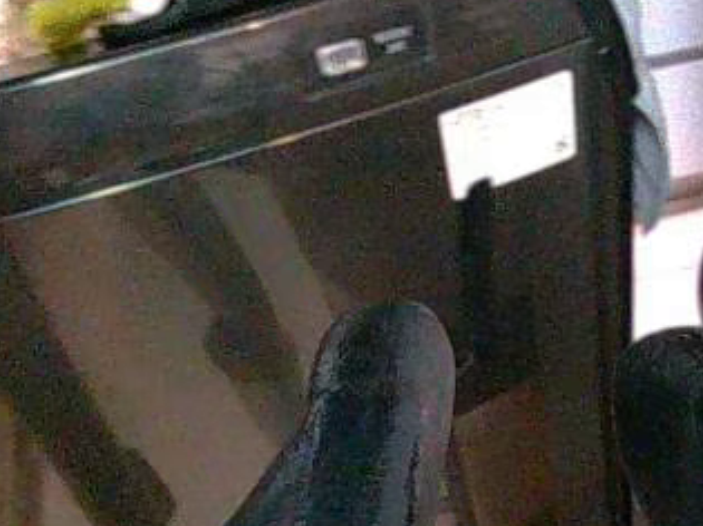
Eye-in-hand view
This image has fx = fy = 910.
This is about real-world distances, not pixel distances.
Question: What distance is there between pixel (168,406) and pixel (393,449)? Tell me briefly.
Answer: They're about 15.2 in apart.

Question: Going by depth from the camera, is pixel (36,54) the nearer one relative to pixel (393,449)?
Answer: no

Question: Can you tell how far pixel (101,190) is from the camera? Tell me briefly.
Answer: I'd estimate 14.4 in.

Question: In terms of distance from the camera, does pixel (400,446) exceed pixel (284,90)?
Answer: no

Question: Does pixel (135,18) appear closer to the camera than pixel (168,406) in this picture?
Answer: yes

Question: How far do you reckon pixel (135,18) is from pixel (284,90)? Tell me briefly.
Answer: Looks like 3.0 in.

